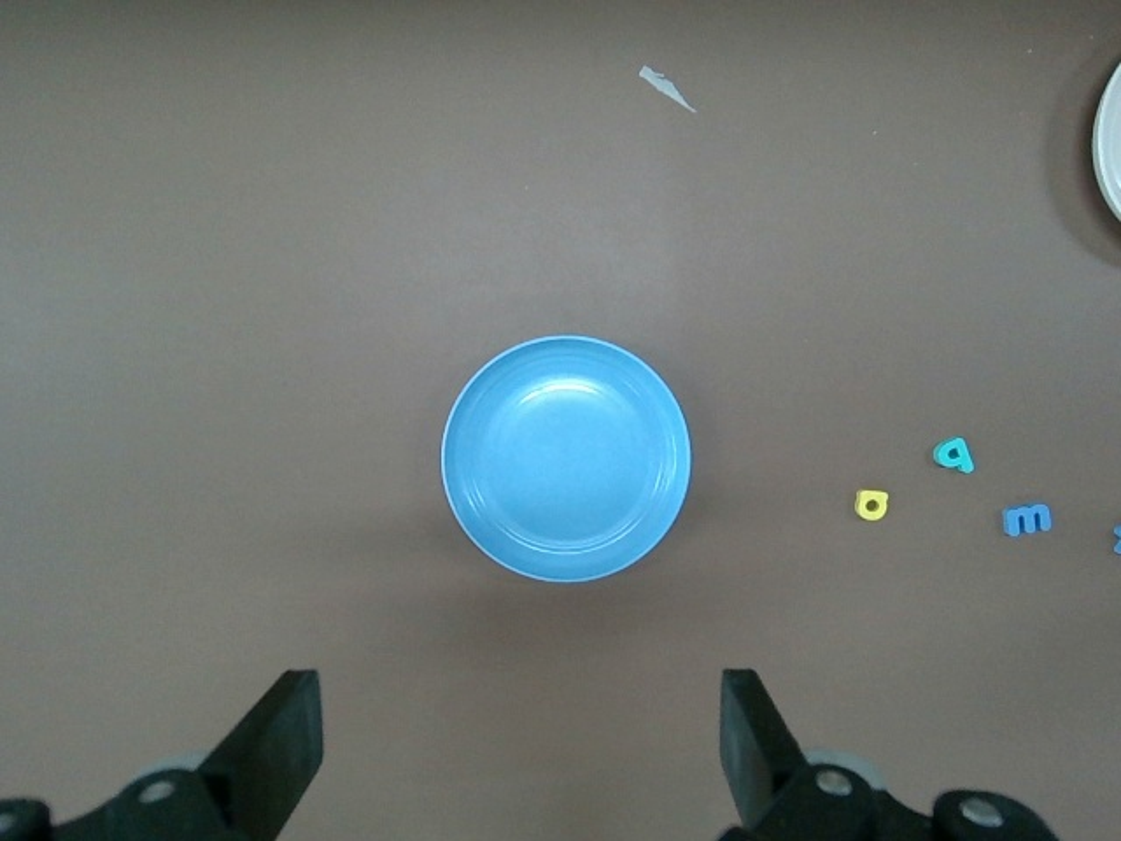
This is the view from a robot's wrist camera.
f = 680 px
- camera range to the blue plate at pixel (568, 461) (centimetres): 55.7
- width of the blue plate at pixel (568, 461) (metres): 0.198
